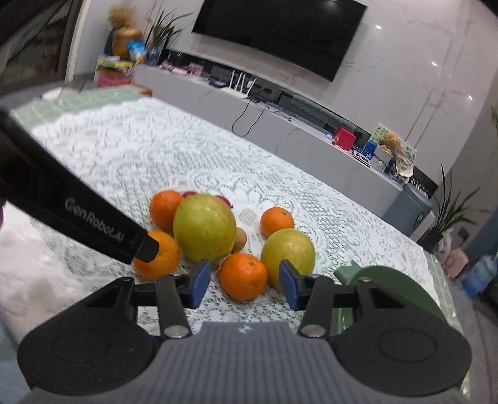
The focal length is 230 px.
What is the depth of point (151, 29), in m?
1.576
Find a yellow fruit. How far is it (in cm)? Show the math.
Location: (204, 226)
Edges: (173, 227), (236, 227)
Size in pixels = 236 - 173 = 63 px
True size ≈ 6.2 cm
Distance from the camera = focal length × true size / size in pixels = 230 × 6.2 / 63 = 22.6 cm
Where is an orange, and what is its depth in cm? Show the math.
Location: (242, 275)
Edges: (227, 257), (258, 294)
Size in pixels = √((258 - 227)² + (294 - 257)²) = 48 px
True size ≈ 4.7 cm
Distance from the camera = focal length × true size / size in pixels = 230 × 4.7 / 48 = 22.5 cm
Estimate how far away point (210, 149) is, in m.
0.462
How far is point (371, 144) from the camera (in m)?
1.515
